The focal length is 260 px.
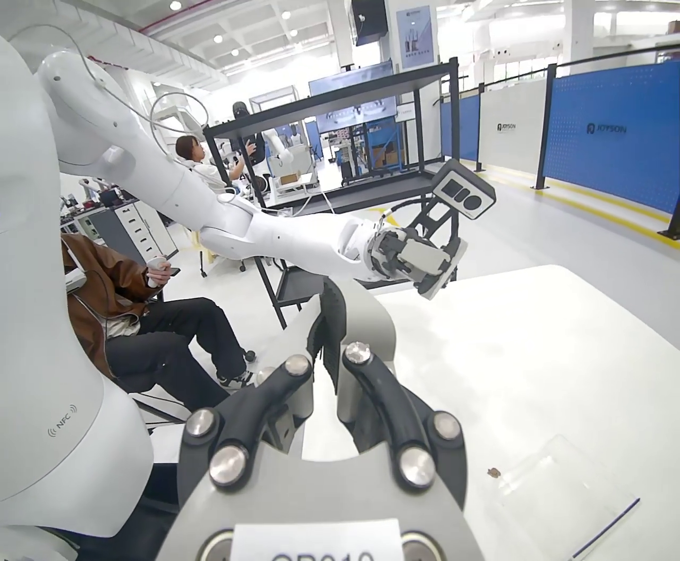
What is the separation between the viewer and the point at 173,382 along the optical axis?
69.0cm

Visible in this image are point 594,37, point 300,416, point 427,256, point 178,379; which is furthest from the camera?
point 594,37

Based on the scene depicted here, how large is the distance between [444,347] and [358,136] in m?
2.514

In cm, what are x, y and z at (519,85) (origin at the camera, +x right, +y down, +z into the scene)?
(117.2, -119.3, 166.8)

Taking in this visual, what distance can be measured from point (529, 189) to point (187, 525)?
226.8 cm

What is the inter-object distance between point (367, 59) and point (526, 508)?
11.518 ft

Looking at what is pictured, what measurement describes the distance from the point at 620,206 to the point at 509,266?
2.578ft

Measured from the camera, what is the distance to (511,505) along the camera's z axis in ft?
0.848

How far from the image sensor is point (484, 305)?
506mm

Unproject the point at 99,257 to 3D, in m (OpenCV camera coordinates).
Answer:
(-0.725, -0.023, 0.737)

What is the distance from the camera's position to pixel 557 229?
1.326 m

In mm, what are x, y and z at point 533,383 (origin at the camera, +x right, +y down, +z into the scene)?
(275, 172, 365)

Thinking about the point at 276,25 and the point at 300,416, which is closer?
the point at 300,416

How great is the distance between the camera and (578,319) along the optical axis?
0.422m

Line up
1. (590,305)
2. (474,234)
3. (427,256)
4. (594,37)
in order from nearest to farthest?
1. (427,256)
2. (590,305)
3. (474,234)
4. (594,37)

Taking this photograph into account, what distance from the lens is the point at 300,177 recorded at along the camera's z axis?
6.590 ft

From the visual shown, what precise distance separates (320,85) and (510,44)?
271.5 centimetres

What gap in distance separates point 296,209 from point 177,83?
3.940m

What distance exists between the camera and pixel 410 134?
2.404 meters

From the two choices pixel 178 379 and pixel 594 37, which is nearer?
pixel 178 379

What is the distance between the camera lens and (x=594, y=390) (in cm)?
32.9

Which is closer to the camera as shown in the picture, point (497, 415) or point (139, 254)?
point (497, 415)

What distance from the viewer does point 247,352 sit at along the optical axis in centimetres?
102.4
